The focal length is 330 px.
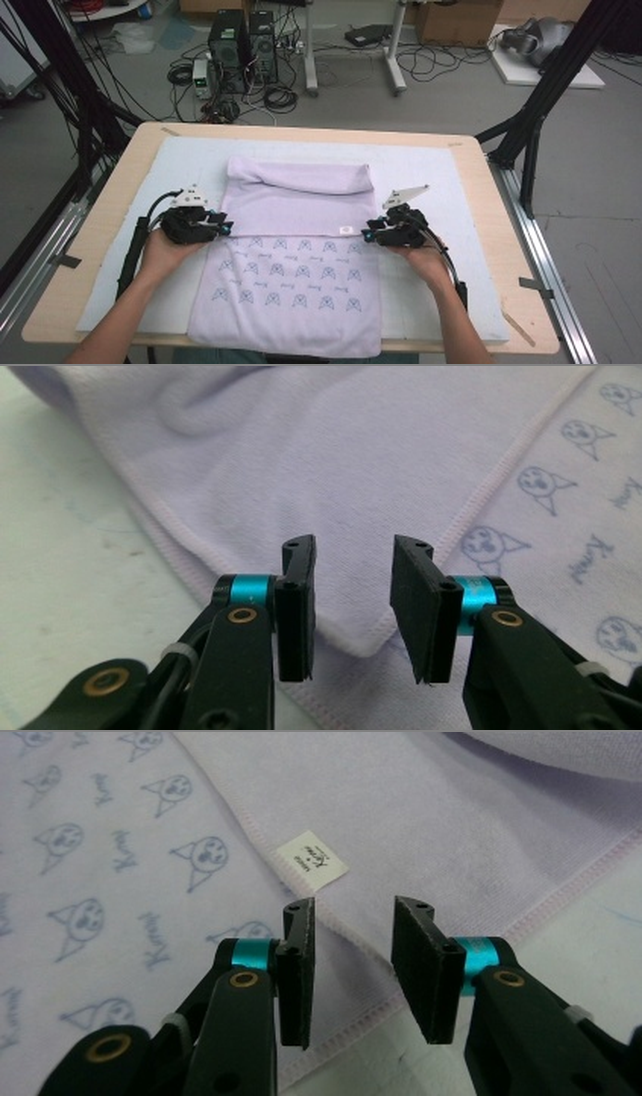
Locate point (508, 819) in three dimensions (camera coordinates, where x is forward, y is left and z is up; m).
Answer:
(0.146, -0.083, 0.042)

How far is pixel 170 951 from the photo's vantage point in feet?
0.440

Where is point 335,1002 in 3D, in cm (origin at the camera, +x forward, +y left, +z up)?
(11.8, -0.5, -3.2)

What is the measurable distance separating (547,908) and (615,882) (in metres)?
0.030

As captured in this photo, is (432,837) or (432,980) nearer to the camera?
(432,980)

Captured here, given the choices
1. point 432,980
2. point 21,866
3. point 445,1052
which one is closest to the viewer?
point 432,980

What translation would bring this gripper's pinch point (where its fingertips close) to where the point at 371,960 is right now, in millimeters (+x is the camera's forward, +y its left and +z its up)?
(12, -10, -11)

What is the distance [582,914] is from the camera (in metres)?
0.123

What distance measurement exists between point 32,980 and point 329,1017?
123 millimetres

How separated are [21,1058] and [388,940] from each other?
0.462 feet

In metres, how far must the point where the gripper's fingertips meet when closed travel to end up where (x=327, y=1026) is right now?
0.034

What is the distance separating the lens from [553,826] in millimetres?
141

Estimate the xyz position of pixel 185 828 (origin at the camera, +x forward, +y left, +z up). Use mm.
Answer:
(163, 67, 42)

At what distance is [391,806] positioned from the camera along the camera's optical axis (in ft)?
0.510

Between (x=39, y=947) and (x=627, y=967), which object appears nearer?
(x=627, y=967)

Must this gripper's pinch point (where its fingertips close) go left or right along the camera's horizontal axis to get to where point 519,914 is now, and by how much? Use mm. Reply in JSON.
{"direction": "right", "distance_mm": 68}

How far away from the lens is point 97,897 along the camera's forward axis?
15.0 centimetres

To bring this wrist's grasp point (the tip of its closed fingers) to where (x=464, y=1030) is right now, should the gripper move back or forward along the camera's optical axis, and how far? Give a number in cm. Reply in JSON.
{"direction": "back", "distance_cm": 1.8}

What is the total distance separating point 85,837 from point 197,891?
0.075 m

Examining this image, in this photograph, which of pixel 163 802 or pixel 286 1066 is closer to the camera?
pixel 286 1066

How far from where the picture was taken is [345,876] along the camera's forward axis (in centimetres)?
14.2

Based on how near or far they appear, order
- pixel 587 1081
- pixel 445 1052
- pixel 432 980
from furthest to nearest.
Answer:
pixel 445 1052 → pixel 432 980 → pixel 587 1081

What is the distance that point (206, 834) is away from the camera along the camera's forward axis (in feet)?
0.524

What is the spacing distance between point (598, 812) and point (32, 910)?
0.257 m

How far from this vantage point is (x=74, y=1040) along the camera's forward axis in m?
0.121

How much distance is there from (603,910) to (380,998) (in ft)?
0.299

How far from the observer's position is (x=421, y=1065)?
0.107m
